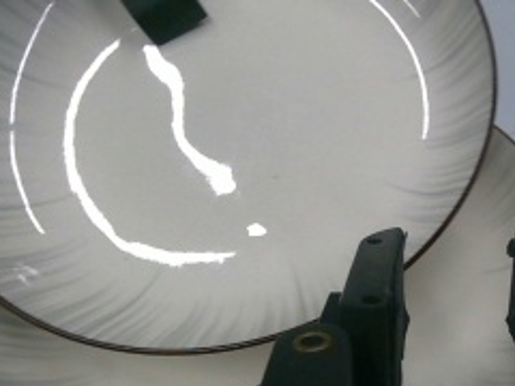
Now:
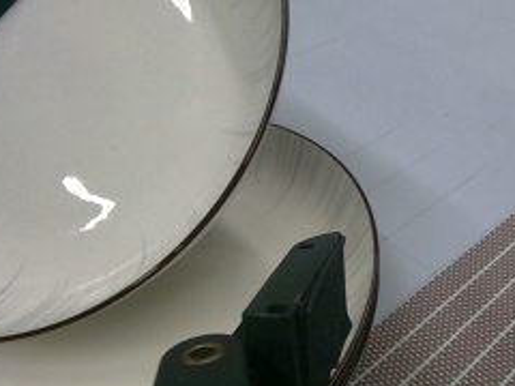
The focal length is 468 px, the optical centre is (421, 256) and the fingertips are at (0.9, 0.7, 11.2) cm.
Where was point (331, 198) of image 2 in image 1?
[506, 193]
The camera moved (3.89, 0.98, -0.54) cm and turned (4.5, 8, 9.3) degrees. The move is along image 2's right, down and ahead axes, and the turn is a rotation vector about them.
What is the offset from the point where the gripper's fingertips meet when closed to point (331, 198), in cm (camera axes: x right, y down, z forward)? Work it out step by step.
In image 1: (506, 193)
Lens distortion: small
Corrected for the turn = (506, 193) rotated by (-4.5, -8, -9.3) degrees = (432, 223)
Disparity in x = 432 - 331 = 101 px
Pixels from centre = 432 - 421 = 11 px
Depth = (focal length * move right - pixels from centre * move ahead) / disparity = (468 * 3.89 - 11 * (-0.54)) / 101 = (1820.52 - (-5.94)) / 101 = 1826.46 / 101 = 18.1 cm
Right of the camera = (x - centre x) * depth / focal length = (331 - 421) * 18.1 / 468 = -3.5 cm
Down from the camera = (y - centre y) * depth / focal length = (198 - 256) * 18.1 / 468 = -2.2 cm
From the fingertips = (right, down, depth) - fingertips = (-3.5, -2.2, 18.1) - (0.9, 0.7, 11.2) = (-4.4, -2.9, 6.9) cm
Between the fingers? no
